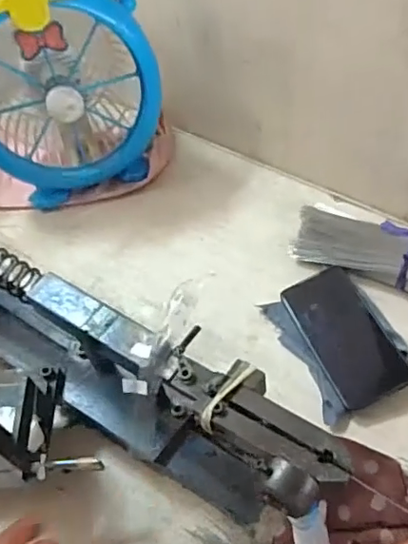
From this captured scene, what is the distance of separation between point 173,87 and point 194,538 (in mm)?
550

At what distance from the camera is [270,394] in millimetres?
542

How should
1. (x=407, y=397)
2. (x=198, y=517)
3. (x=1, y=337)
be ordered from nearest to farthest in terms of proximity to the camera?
(x=198, y=517), (x=407, y=397), (x=1, y=337)

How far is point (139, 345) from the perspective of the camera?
1.351ft

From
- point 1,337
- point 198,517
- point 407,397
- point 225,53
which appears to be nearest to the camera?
point 198,517

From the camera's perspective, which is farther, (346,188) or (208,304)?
(346,188)

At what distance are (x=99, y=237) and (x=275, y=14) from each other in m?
0.327

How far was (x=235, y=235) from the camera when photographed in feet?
2.261

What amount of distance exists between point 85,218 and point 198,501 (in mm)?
412

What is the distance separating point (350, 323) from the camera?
0.565 metres

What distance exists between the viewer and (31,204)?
761 millimetres

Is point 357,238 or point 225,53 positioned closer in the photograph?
point 357,238

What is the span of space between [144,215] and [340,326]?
312 millimetres

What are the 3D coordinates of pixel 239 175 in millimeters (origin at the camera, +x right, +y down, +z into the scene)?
(50, -127, 760)

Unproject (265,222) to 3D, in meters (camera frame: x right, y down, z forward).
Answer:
(0.079, -0.060, 0.693)

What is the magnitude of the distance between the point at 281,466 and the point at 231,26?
508mm

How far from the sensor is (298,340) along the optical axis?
574mm

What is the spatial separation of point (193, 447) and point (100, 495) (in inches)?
4.33

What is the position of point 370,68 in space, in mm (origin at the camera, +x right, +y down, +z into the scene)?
(173, -207, 581)

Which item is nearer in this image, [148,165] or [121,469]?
[121,469]

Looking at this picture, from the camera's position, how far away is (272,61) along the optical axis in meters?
0.657

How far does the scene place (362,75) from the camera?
0.594 metres

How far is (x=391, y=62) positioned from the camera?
559 millimetres
